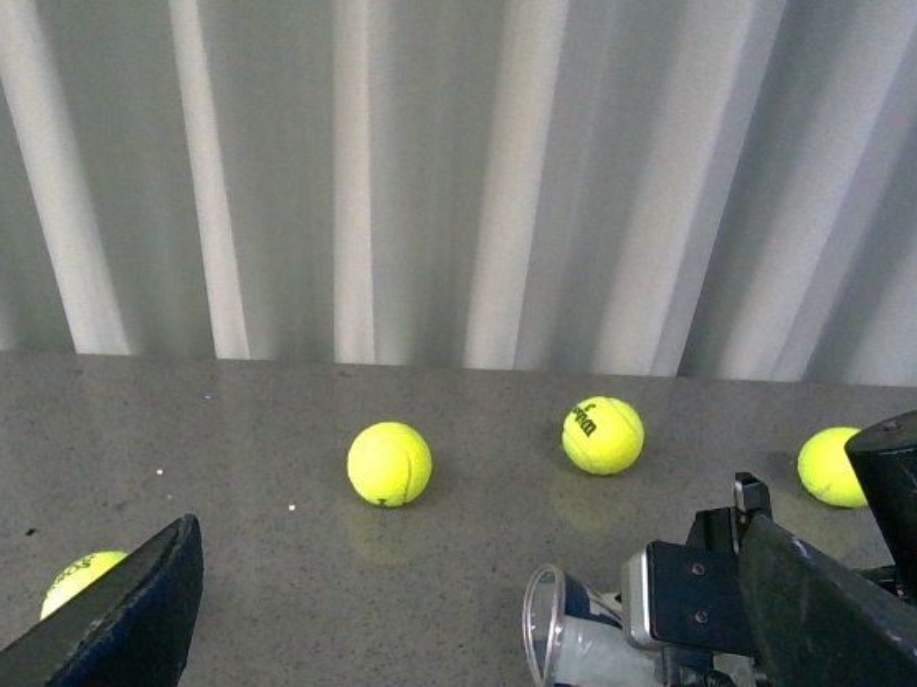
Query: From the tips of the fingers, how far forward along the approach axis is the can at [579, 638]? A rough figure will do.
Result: roughly 14 centimetres
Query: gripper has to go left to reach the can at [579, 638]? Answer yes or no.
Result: no
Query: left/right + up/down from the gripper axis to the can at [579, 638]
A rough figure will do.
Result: right 7 centimetres; down 18 centimetres
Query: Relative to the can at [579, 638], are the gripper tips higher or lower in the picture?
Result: higher
